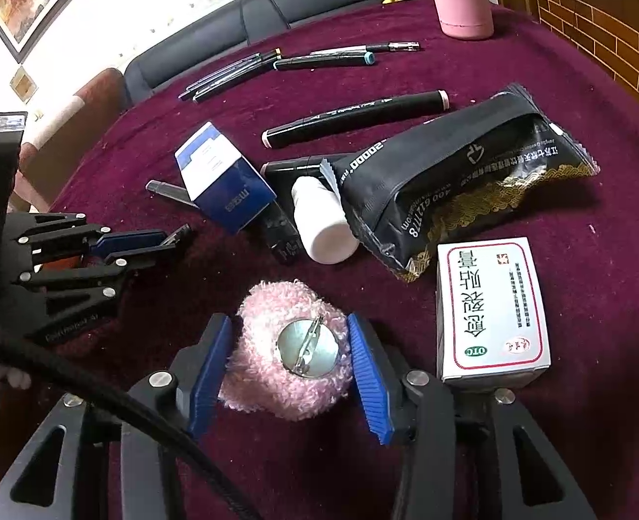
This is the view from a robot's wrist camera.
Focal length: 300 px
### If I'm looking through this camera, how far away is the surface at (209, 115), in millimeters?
about 332mm

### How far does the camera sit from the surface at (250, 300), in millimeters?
about 124mm

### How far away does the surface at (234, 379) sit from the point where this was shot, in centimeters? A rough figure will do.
about 11cm

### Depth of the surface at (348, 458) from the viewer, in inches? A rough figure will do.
about 4in

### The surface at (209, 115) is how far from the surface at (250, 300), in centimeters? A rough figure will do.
about 30cm

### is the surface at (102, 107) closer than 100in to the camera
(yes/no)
yes

